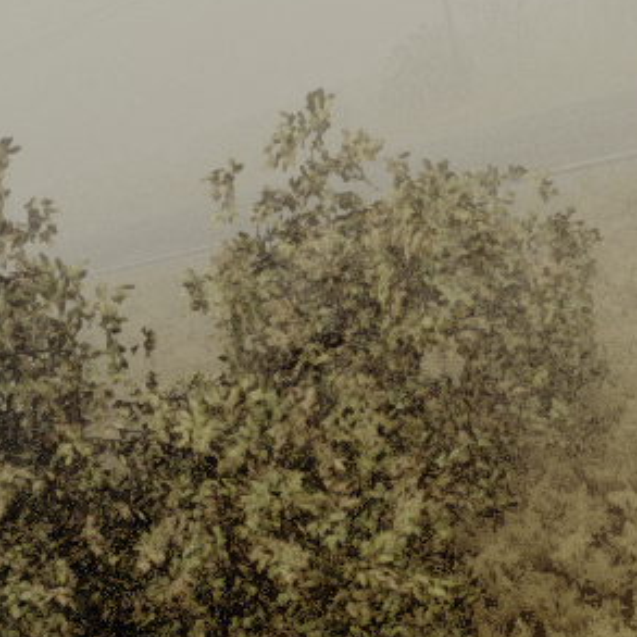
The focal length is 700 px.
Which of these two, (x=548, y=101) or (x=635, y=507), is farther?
(x=548, y=101)

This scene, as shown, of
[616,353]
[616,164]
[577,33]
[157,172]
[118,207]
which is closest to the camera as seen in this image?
[616,353]

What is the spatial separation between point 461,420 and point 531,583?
2326 mm

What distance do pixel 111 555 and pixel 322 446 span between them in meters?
2.19

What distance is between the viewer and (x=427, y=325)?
6.46m

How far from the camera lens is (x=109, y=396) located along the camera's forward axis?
7.64 m

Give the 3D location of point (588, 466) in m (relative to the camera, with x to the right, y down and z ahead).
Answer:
(3.47, 1.94, 9.65)

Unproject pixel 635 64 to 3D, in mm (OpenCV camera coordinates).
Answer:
(11965, -9789, 28358)

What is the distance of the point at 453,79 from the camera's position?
108 ft

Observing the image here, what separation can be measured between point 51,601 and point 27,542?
72 centimetres

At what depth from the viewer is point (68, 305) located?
25.8m

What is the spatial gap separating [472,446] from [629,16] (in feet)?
106

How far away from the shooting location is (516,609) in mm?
8040

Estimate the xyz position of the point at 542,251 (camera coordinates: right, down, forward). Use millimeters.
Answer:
(4690, -1452, 15612)

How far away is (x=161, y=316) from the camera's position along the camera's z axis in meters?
20.9

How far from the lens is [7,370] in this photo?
6991mm

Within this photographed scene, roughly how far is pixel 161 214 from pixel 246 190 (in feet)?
17.1

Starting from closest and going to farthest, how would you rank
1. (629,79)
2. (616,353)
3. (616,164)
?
(616,353) → (616,164) → (629,79)

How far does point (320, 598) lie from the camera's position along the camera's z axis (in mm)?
6486

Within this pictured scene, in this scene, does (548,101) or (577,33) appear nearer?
(548,101)

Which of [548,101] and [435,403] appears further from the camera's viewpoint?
[548,101]

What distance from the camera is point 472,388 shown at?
776cm
